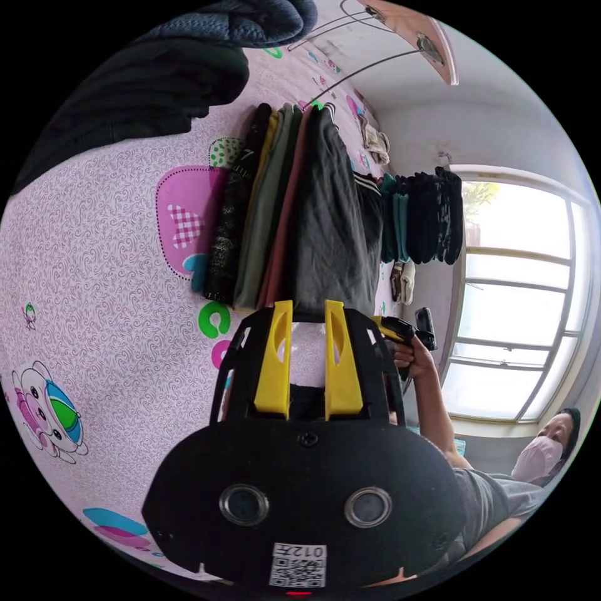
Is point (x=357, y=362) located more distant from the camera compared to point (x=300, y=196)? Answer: no
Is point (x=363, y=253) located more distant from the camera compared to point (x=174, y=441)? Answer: yes
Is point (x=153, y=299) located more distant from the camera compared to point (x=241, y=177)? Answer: no
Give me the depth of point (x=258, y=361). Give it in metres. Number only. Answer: 0.079
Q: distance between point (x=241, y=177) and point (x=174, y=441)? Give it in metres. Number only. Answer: 0.359
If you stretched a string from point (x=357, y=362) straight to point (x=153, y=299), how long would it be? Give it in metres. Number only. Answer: 0.197
